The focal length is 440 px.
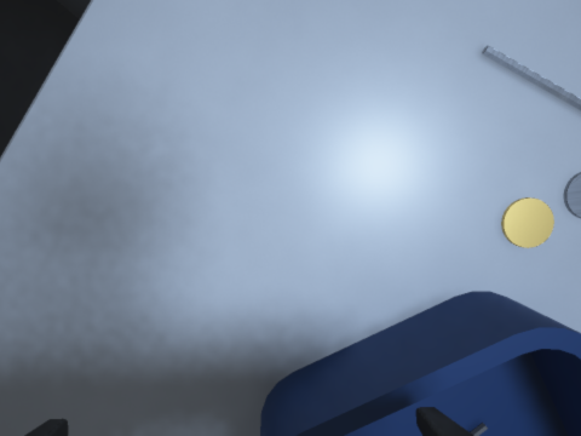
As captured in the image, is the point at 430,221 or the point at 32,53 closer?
the point at 430,221

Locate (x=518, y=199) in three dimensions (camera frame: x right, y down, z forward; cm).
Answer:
(9.7, -0.8, 19.2)

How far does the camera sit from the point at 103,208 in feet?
0.608

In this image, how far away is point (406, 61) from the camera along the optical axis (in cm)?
18.5

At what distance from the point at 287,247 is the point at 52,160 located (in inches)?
4.25

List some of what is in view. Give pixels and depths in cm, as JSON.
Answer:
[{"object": "coin", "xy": [528, 222], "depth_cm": 19.1}]

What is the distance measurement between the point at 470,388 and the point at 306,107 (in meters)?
0.141

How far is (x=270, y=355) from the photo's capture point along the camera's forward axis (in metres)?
0.194

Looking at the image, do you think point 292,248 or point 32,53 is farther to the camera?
point 32,53

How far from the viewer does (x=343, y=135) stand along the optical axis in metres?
0.187

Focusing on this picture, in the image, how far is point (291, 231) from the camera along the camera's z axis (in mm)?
189

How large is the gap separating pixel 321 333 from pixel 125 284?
0.089 meters

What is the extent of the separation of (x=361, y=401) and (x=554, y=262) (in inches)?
4.32

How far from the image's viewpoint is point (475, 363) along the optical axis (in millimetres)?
148

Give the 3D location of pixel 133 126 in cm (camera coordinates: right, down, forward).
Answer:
(-6.7, -3.9, 18.3)

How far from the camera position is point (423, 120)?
0.188m

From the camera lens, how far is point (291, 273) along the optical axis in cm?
19.1
